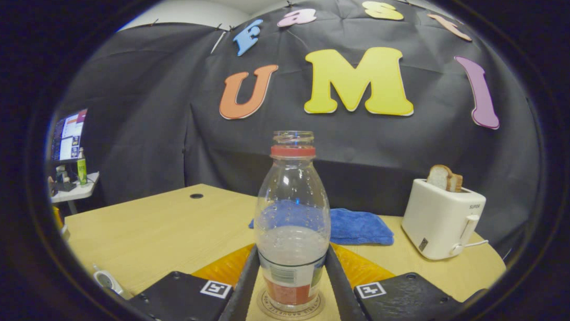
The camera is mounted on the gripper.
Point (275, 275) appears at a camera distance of 102 millimeters.
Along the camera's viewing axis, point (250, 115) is 736 millimeters out.
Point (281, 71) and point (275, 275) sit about 800 millimeters from each other.
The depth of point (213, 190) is 743 millimeters.
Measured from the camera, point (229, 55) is 937 millimeters away.
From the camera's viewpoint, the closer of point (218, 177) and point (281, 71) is point (281, 71).
